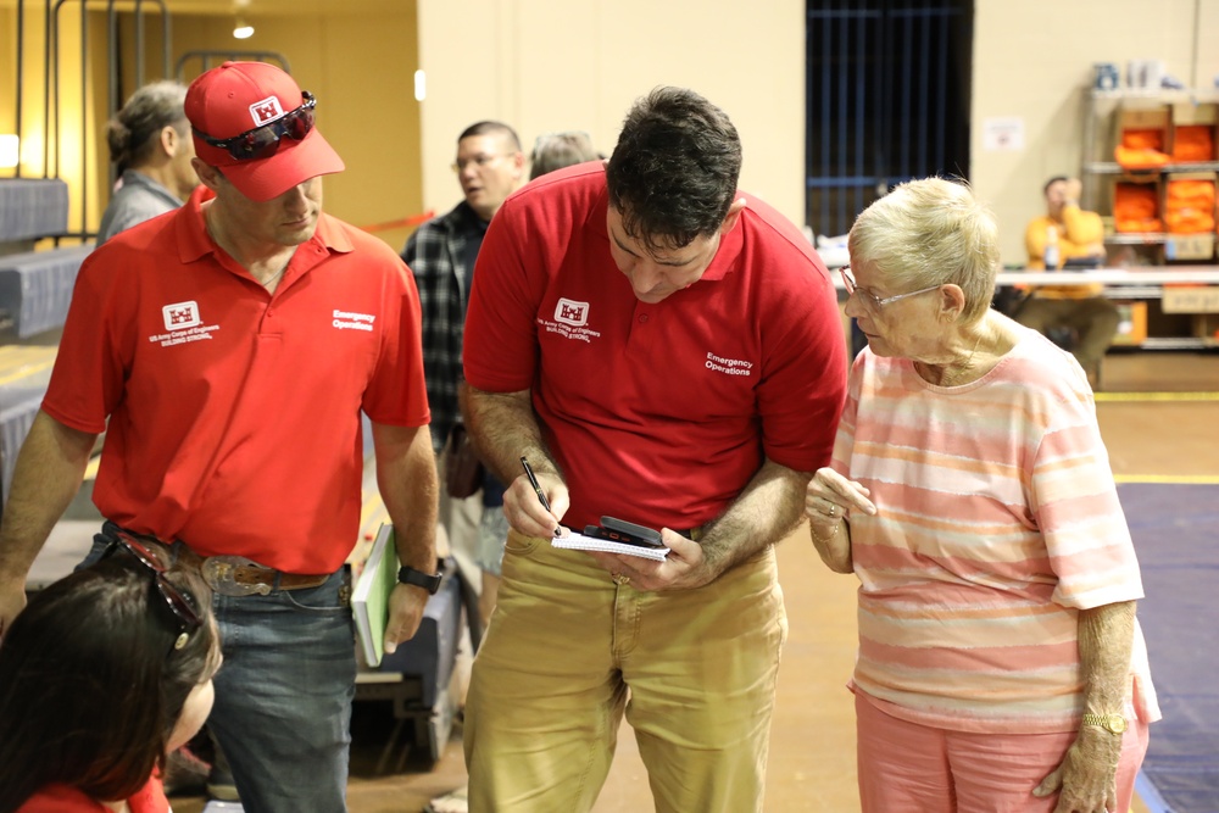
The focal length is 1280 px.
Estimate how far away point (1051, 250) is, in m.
10.570
